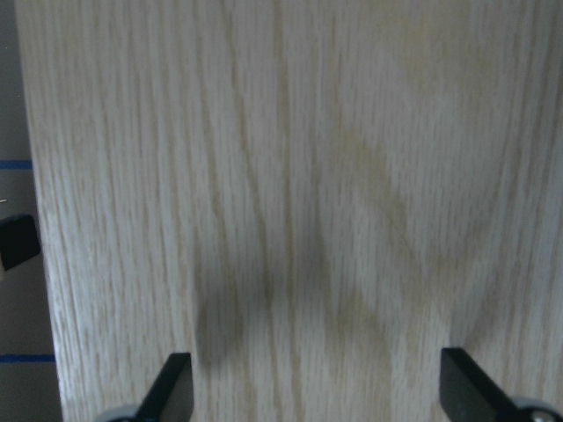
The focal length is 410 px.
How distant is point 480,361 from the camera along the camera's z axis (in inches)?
6.84

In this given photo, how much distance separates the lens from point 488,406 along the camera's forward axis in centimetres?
11.1

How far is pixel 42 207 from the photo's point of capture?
6.50 inches

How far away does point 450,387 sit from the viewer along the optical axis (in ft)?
0.448

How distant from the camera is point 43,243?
0.548 ft

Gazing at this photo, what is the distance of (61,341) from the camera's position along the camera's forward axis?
169mm

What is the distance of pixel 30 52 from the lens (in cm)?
16.1
